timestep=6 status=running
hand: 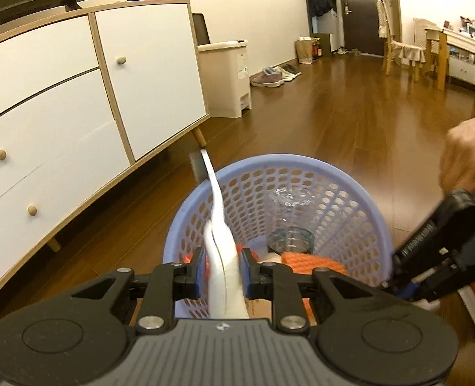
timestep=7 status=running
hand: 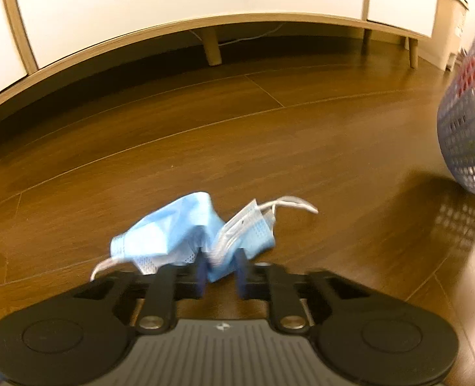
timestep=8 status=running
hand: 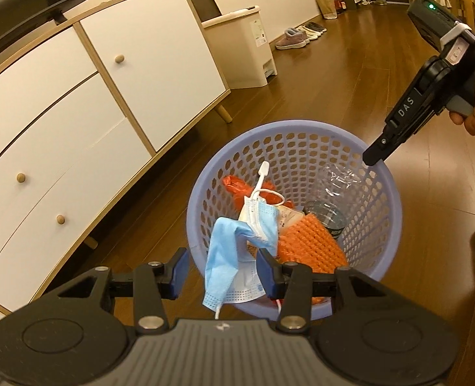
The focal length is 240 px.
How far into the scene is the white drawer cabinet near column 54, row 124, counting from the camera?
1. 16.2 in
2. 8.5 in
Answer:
1.
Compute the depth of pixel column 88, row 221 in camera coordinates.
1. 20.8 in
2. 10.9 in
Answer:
1.
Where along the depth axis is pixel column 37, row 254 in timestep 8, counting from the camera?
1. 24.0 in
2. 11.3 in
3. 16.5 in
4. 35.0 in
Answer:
3.
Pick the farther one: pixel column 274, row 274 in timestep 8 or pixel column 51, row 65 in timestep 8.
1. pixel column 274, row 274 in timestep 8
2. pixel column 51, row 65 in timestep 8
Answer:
2.
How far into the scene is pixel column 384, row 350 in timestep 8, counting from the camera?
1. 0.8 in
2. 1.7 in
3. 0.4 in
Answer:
2.
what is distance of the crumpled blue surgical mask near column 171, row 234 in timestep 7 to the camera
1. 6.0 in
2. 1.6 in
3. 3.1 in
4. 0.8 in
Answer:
1.
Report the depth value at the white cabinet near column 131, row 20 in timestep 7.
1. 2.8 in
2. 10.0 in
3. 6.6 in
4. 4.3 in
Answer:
2.
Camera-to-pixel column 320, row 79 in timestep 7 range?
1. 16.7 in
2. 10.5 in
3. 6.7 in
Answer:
1.
